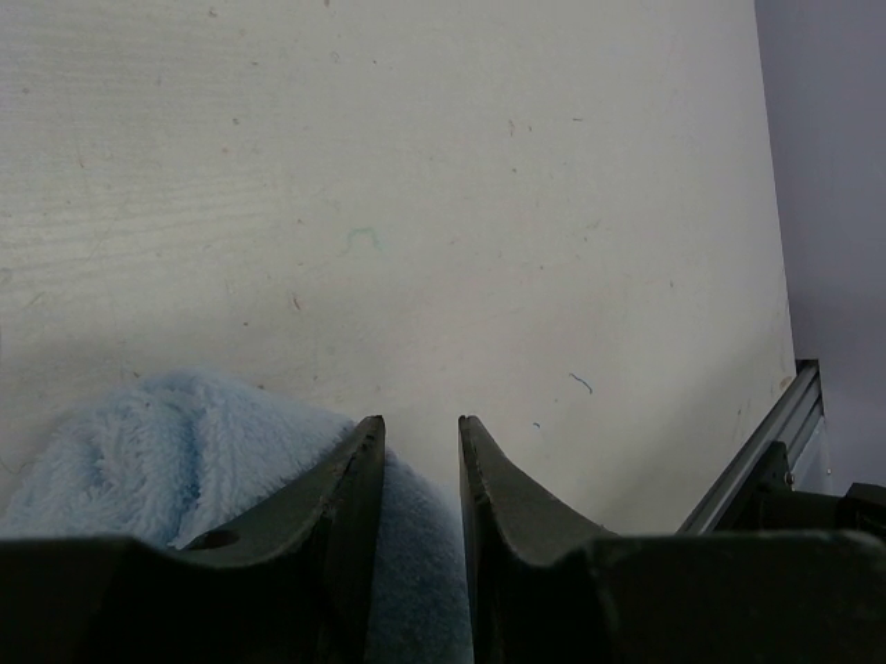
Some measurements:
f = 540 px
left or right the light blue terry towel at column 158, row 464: Left.
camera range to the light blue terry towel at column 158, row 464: 0.124 m.
